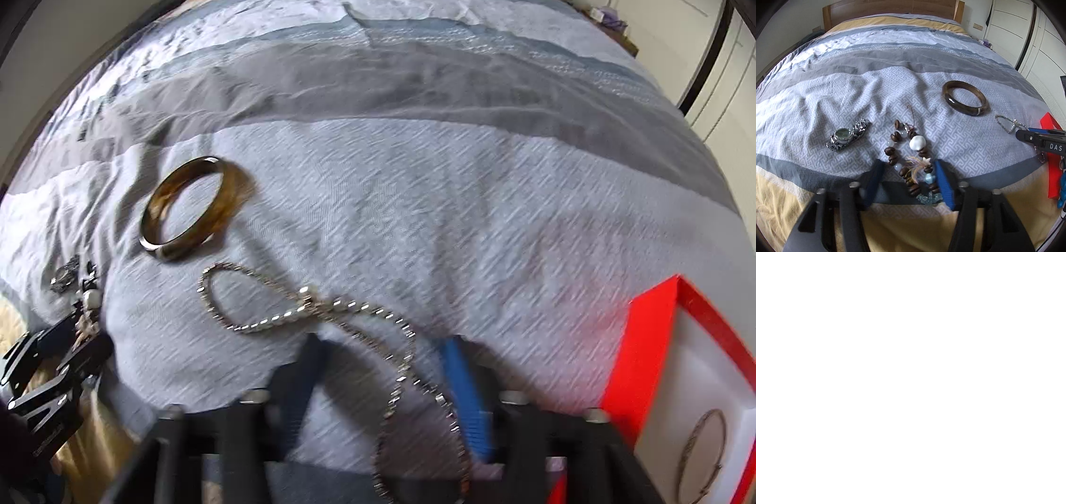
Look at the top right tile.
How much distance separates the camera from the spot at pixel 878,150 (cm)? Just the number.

11.4

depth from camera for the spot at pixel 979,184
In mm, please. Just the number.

95

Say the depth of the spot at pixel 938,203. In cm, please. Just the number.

8.9

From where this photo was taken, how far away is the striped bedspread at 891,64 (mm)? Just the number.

202

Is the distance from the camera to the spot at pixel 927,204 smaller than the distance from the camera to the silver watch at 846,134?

yes

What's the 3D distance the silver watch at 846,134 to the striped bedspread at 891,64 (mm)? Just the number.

161

